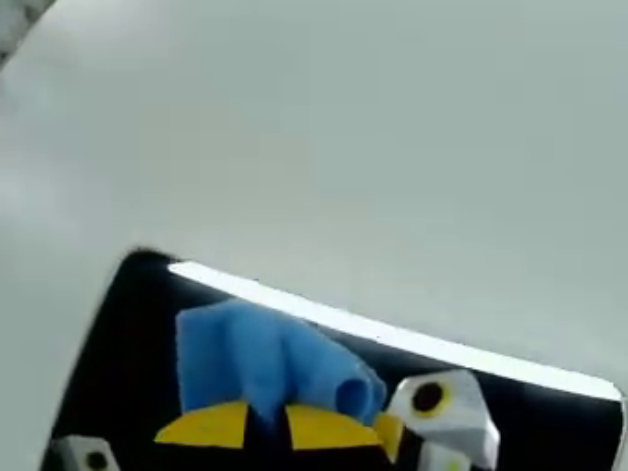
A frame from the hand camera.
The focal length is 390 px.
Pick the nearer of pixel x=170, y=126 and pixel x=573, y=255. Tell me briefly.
Pixel x=573, y=255, by the look of it.
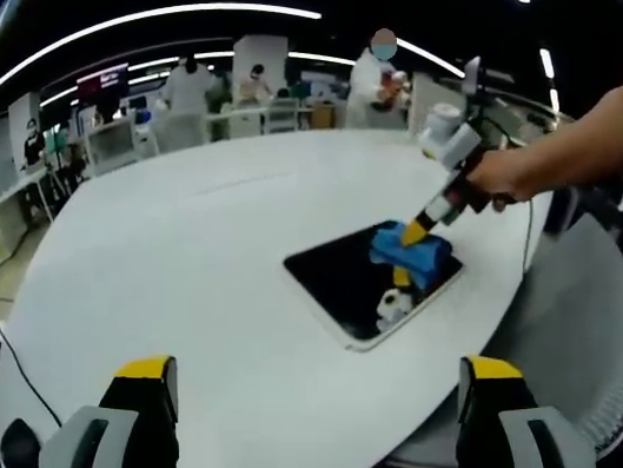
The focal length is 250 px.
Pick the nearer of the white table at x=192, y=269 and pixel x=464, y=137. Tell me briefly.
Pixel x=464, y=137, by the look of it.
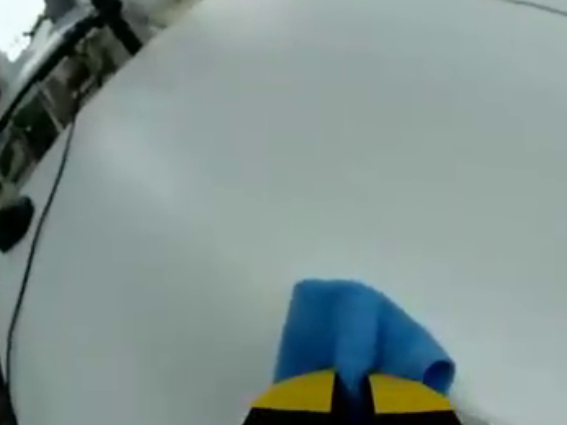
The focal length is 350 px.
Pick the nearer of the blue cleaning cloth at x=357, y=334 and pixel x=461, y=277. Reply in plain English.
The blue cleaning cloth at x=357, y=334, by the look of it.
